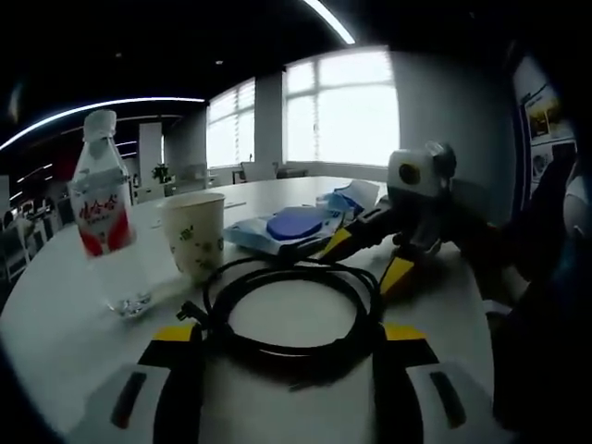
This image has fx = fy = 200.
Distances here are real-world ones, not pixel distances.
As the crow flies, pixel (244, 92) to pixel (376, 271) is 4.414 m.
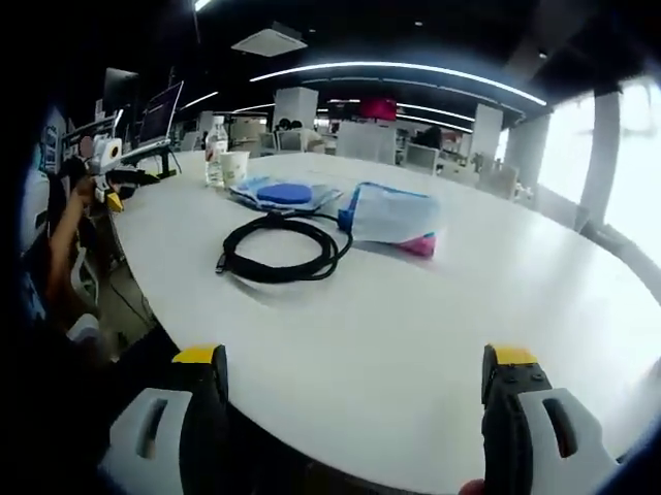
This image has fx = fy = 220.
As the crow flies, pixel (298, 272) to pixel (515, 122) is 6.717 m.
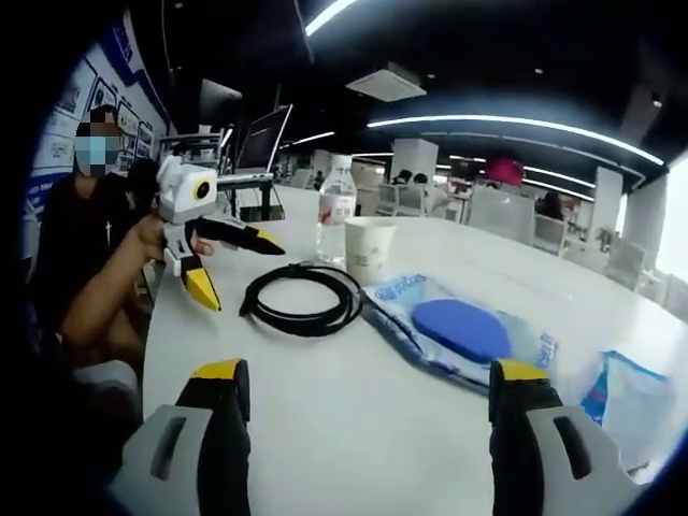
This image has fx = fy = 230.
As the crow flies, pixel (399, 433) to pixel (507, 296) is 0.314 m.
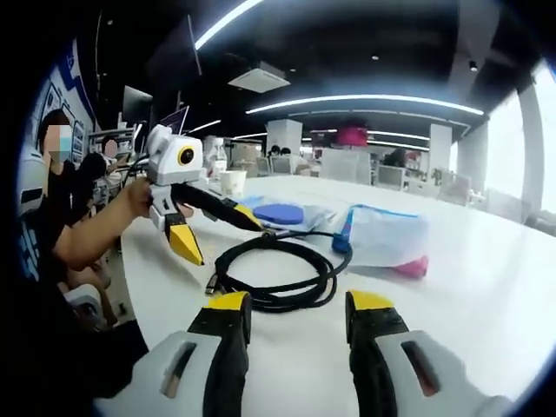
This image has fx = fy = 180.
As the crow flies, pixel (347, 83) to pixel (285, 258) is 4.110 m.
